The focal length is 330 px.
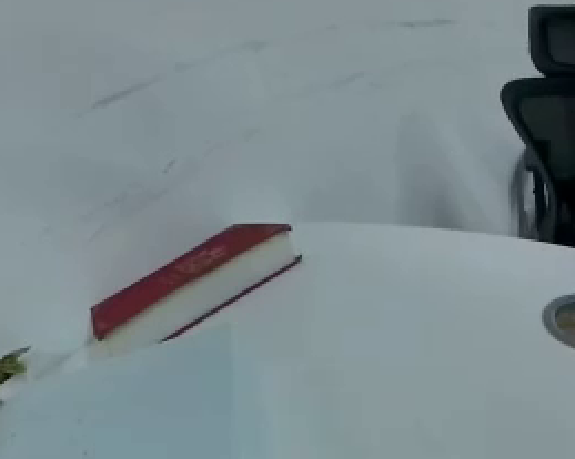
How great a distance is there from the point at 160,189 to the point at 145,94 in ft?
0.491

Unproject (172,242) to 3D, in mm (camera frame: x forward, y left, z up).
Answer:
(520, 180, -15)

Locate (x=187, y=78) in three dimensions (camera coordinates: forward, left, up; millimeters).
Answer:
(542, 146, 248)

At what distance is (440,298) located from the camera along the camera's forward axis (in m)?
0.282

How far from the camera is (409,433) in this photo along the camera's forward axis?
0.163 metres

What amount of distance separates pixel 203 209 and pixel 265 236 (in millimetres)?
164

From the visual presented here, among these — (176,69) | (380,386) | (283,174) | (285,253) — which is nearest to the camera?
(380,386)

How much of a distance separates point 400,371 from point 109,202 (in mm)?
445

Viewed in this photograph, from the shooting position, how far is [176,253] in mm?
523

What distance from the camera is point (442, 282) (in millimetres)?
304

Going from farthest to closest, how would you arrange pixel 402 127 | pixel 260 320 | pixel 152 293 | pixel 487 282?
1. pixel 402 127
2. pixel 152 293
3. pixel 260 320
4. pixel 487 282

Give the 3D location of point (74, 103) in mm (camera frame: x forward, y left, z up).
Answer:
(445, 289, 205)

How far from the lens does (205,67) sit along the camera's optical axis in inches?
21.98

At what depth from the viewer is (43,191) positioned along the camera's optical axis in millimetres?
416

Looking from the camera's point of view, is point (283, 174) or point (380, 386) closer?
point (380, 386)

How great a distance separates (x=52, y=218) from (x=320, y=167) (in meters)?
0.478

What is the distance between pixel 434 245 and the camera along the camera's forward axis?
38.3cm

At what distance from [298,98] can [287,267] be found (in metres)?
0.363

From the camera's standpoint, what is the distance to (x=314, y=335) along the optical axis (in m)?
0.281

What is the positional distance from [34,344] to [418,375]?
503 mm

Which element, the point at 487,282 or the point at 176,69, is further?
the point at 176,69

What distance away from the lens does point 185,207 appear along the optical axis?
1.754 ft

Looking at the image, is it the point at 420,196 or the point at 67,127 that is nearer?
the point at 67,127
